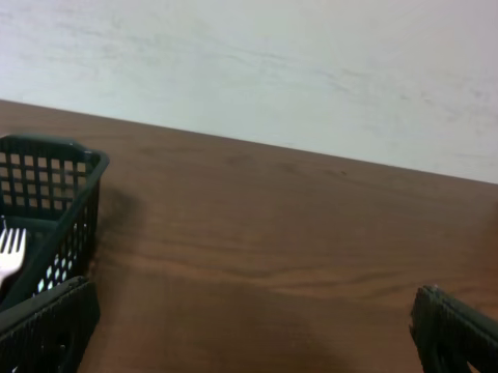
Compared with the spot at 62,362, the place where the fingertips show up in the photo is higher.
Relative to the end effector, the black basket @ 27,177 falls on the left.
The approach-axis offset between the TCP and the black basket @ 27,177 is 22.9 cm.
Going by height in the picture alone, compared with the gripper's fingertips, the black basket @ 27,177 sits higher.
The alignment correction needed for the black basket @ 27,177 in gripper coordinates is 22.3 cm left and 5.9 cm down.
